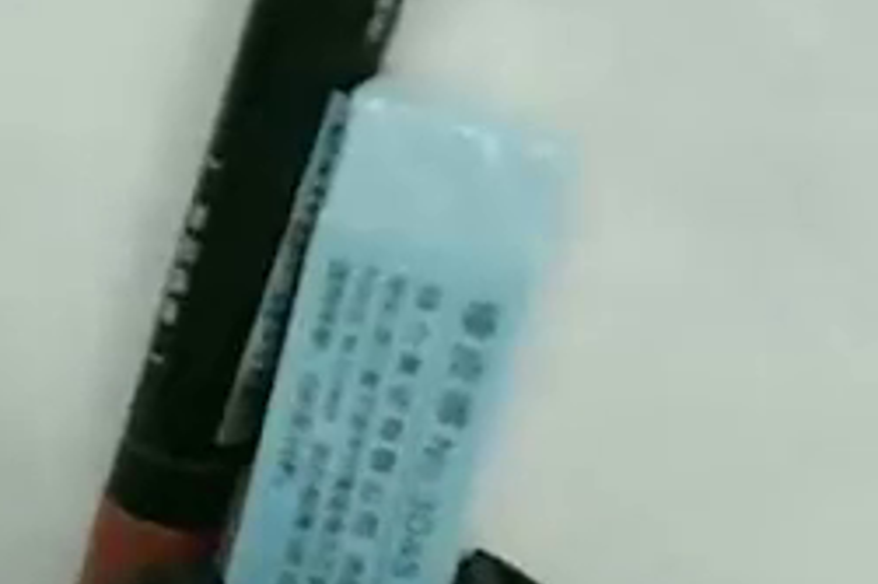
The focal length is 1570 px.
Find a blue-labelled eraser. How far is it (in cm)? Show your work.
Pixel: (369, 463)
Opposite edges: (253, 464), (464, 526)
Size in pixels = sqrt((464 - 253)^2 + (526 - 464)^2) = 220 px
Physical size ≈ 1.7 cm
Distance from the camera = focal length * physical size / size in pixels = 1570 * 1.7 / 220 = 12.1 cm
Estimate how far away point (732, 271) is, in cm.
13.1
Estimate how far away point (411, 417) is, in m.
0.123
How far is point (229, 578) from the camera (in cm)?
12.6
